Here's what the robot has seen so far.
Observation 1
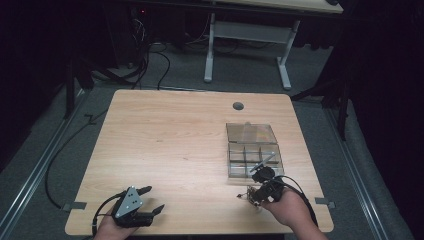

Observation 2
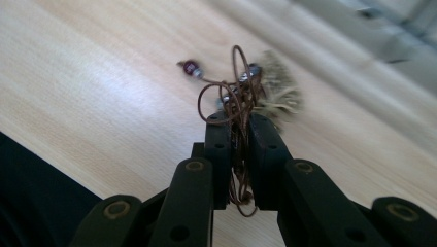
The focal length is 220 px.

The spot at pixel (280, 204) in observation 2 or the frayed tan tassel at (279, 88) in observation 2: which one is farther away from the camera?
the frayed tan tassel at (279, 88) in observation 2

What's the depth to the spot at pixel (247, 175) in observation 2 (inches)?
~3.7 inches

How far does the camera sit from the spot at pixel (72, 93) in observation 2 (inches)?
~5.9 inches

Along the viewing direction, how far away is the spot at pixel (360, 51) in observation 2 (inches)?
~5.0 inches

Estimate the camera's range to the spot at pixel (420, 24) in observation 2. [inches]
~4.8 inches

